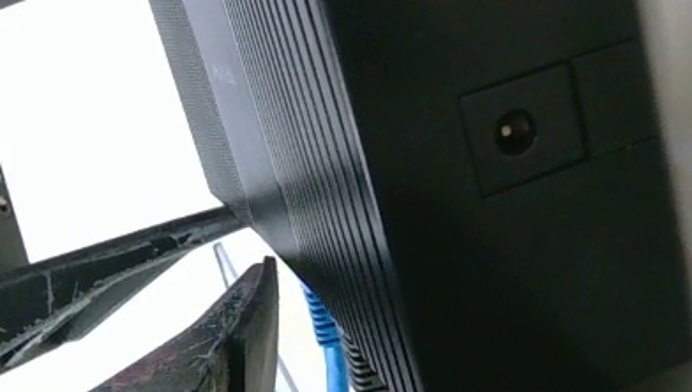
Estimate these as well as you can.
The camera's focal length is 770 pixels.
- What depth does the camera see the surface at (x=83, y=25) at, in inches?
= 22.7
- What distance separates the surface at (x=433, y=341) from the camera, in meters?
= 0.072
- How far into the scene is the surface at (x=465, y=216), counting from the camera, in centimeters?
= 6.9
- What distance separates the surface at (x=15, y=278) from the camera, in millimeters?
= 159
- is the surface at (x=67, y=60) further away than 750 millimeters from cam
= No
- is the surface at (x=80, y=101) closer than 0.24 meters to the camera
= No
